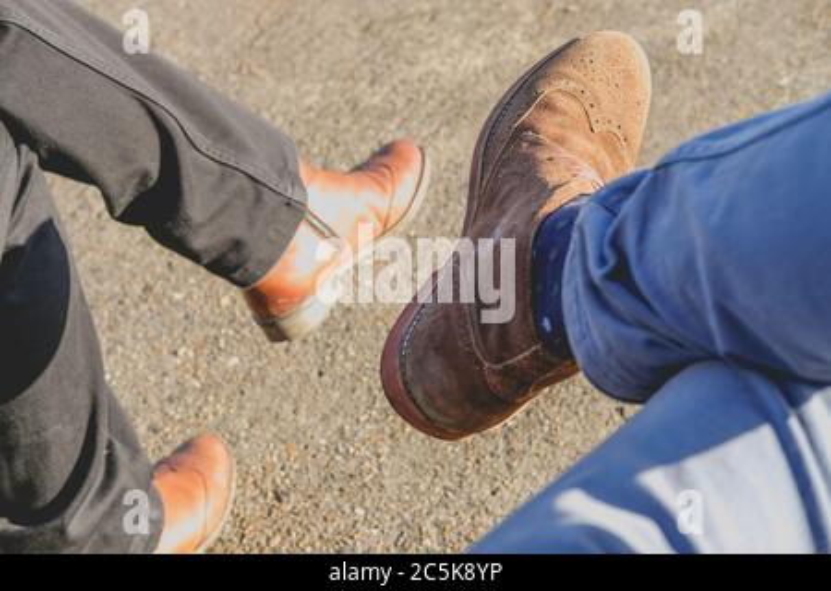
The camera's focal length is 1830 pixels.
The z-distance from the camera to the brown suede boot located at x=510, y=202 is 129 cm.
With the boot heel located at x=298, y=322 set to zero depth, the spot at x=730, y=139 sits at -47 cm.
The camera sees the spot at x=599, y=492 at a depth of 99 cm.
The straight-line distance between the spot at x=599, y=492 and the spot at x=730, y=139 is 21 cm.
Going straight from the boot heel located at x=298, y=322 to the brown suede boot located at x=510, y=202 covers 26 cm.
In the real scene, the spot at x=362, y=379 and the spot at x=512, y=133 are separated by 25 cm, point to point.
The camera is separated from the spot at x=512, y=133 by 139 cm.
